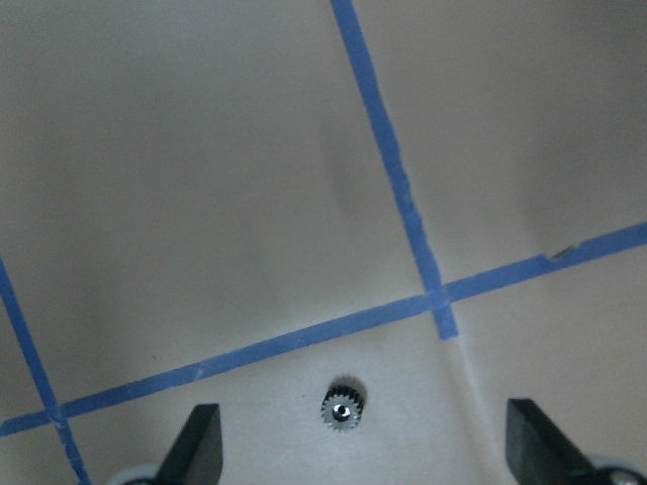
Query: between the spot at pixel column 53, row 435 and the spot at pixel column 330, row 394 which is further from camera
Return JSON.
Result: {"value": "spot at pixel column 53, row 435"}
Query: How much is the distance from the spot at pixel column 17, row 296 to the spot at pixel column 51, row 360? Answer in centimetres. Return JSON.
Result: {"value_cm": 4.4}
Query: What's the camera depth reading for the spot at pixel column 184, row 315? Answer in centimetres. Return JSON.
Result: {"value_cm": 26.6}
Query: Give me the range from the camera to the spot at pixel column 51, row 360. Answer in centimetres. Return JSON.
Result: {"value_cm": 28.7}
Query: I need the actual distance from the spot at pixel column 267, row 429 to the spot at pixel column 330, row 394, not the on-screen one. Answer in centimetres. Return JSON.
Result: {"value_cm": 4.4}
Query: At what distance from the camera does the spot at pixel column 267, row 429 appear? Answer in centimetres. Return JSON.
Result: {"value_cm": 26.6}
